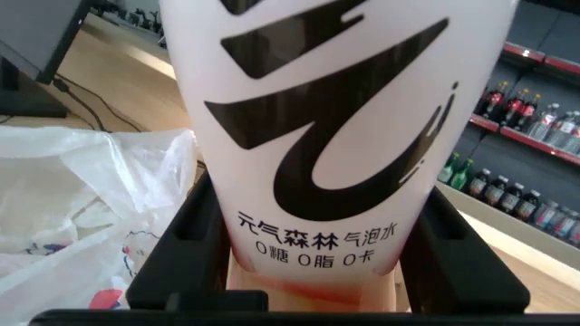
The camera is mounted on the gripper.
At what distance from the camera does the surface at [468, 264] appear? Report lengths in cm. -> Approx. 7.2 centimeters.
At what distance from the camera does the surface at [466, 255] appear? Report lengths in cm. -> Approx. 7.4 centimeters.
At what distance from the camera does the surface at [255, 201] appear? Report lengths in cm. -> Approx. 6.8 centimeters.
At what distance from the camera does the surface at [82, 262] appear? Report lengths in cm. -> Approx. 24.9 centimeters.
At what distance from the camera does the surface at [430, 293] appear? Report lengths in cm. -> Approx. 7.6 centimeters.
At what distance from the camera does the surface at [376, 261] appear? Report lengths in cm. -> Approx. 8.0 centimeters.
